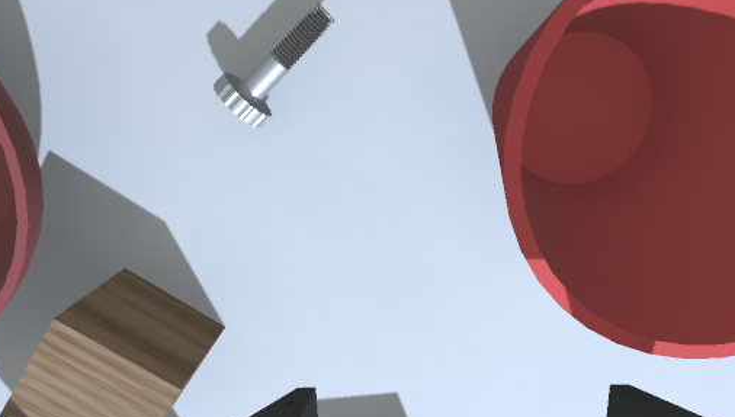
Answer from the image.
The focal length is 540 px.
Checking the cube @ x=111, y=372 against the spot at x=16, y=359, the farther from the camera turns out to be the spot at x=16, y=359.
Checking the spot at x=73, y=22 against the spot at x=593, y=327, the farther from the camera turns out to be the spot at x=73, y=22.
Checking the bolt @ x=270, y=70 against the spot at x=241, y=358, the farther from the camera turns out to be the spot at x=241, y=358.
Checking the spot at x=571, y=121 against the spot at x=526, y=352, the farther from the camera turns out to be the spot at x=526, y=352.
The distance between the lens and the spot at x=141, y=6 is 186 mm.
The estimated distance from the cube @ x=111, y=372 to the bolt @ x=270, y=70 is 106 mm.
